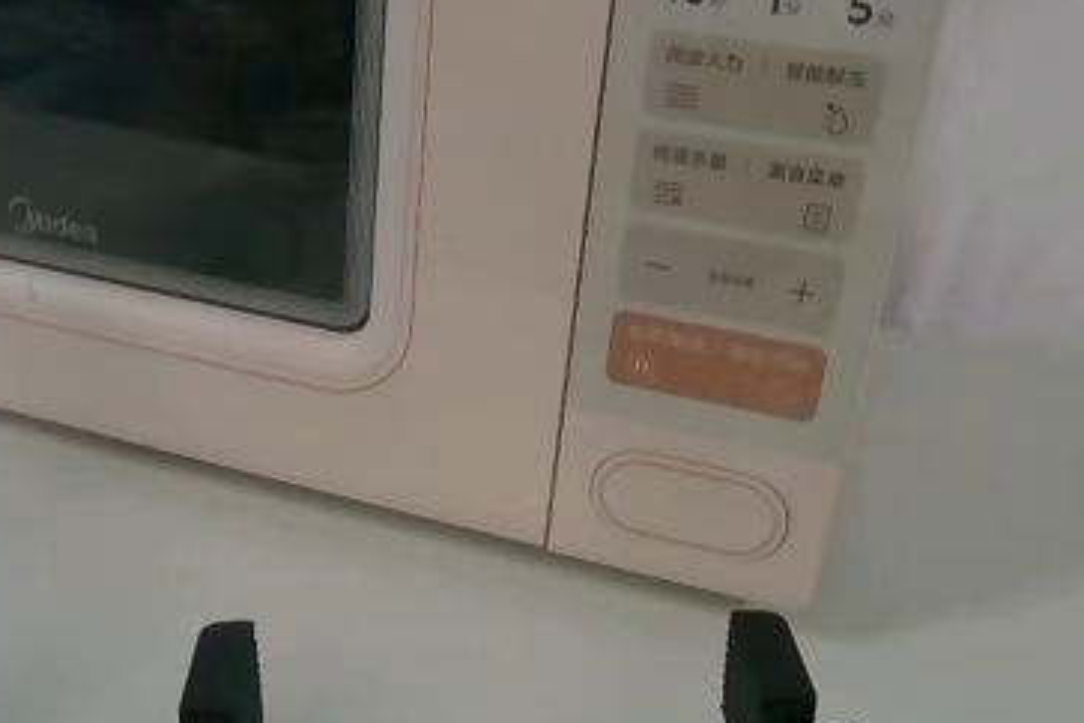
The longest side of the button located at (694, 506) is approximately 0.057 m.
The button located at (694, 506) has a depth from the camera of 0.346 m.
